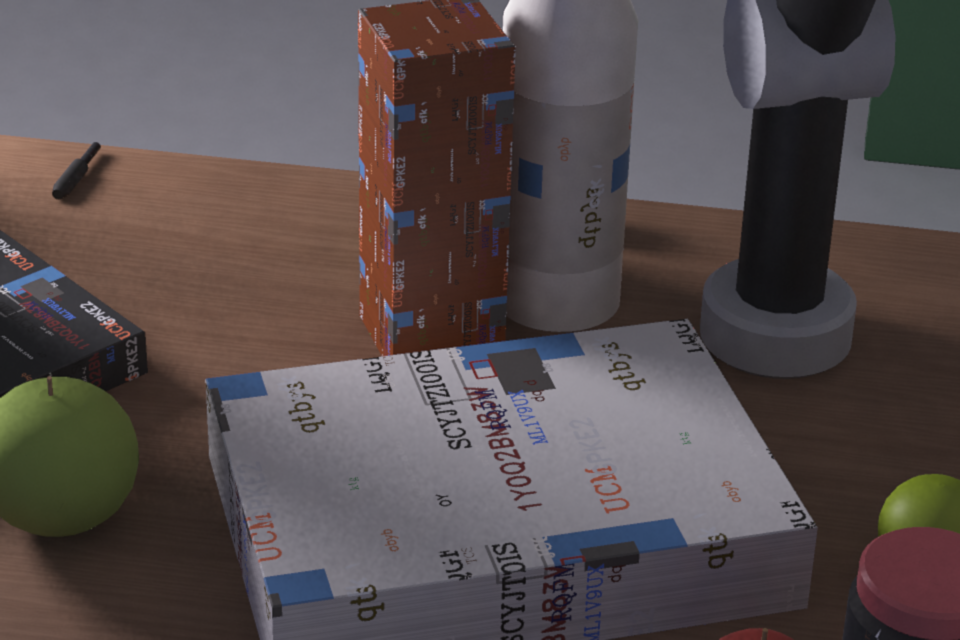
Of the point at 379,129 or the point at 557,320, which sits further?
the point at 557,320

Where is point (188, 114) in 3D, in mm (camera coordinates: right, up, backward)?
(-405, 285, -3230)

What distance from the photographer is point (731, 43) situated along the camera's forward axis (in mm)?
1283

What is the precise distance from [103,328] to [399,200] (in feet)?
0.618

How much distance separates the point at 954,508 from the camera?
1.154 m

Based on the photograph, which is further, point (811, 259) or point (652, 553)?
point (811, 259)

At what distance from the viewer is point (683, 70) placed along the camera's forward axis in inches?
133.14

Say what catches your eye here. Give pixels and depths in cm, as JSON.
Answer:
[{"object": "box", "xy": [434, 174], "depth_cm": 127.1}]

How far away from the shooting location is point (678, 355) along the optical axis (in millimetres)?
1265

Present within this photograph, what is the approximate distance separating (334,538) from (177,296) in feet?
1.065

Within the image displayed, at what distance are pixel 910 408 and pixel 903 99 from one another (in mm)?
1843

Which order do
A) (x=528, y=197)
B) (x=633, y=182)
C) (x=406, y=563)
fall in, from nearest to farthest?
(x=406, y=563)
(x=528, y=197)
(x=633, y=182)

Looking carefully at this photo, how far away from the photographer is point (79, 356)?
1292 mm

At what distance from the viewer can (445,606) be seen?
43.52 inches

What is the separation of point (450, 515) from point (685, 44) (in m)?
2.391

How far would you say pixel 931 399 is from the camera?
132.8 centimetres

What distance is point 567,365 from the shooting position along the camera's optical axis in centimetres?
125.4

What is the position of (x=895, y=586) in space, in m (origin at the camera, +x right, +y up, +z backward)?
(0.179, -0.115, -1.000)
